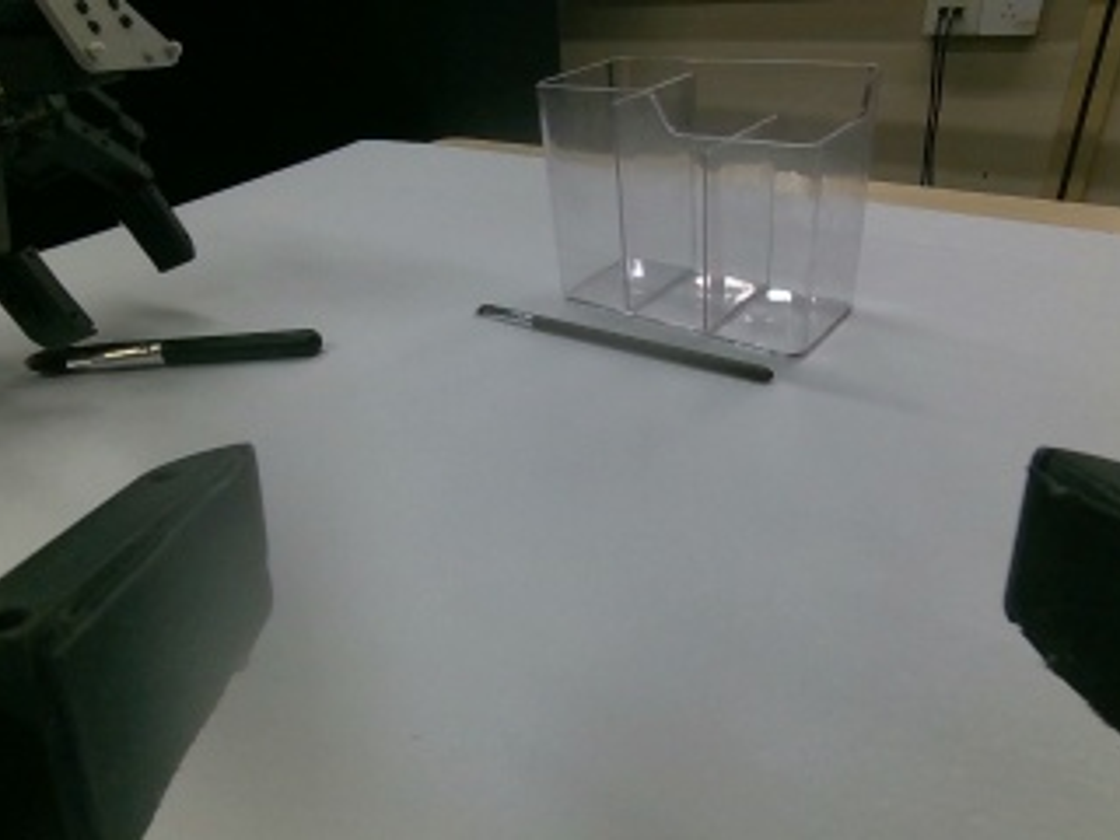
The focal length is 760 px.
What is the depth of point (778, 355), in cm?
30.9
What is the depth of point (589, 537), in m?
0.234
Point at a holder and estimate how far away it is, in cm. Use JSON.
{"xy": [708, 152], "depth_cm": 28.1}
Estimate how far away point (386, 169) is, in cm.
60.9
